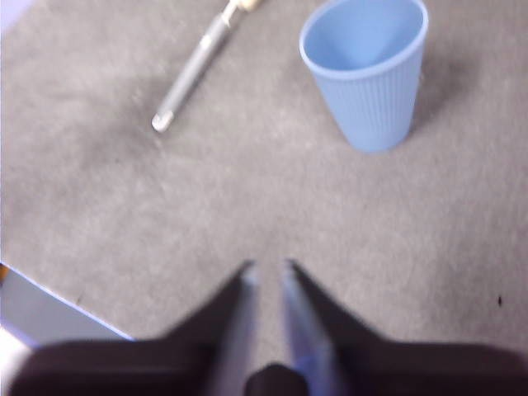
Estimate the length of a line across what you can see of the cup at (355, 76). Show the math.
Physical span ≈ 7.2 cm
Opposite edges: (313, 76), (419, 76)
Apparent span = 419 − 313 = 106 px
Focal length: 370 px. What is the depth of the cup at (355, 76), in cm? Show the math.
Distance from the camera = focal length × physical span ÷ apparent span = 370 × 7.2 ÷ 106 = 25.1 cm
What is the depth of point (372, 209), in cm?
29.9
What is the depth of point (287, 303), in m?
0.118
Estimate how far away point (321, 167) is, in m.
0.334
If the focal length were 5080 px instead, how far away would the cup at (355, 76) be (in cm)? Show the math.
Distance from the camera = focal length × physical span ÷ apparent span = 5080 × 7.2 ÷ 106 = 345.1 cm
